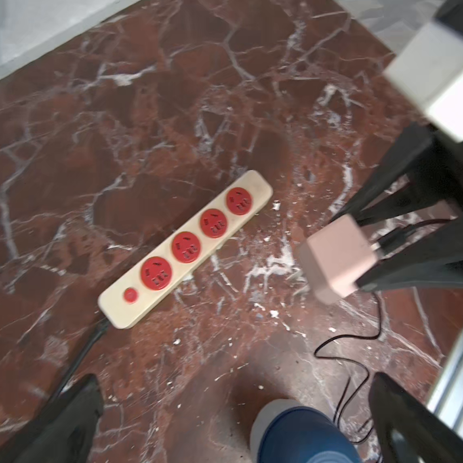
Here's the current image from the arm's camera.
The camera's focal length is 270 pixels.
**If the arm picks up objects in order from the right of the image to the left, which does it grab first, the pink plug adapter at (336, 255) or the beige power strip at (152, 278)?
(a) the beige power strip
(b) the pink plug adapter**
b

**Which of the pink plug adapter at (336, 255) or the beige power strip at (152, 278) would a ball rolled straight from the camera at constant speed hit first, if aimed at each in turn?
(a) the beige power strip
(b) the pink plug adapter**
b

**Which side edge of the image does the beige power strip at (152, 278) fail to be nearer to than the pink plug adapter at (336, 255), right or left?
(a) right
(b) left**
a

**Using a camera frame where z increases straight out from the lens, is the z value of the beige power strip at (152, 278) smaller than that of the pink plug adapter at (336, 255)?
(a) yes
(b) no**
b

